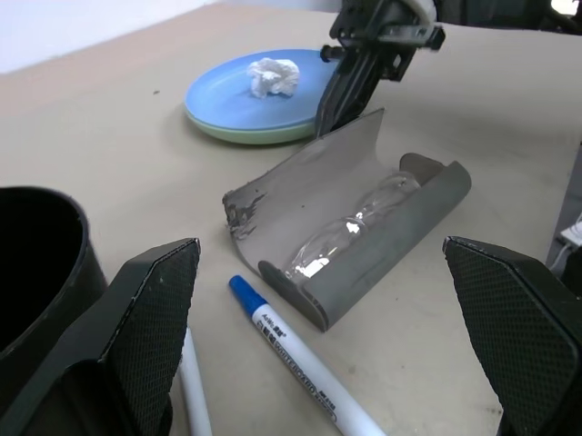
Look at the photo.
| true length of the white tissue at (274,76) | 5.1cm |
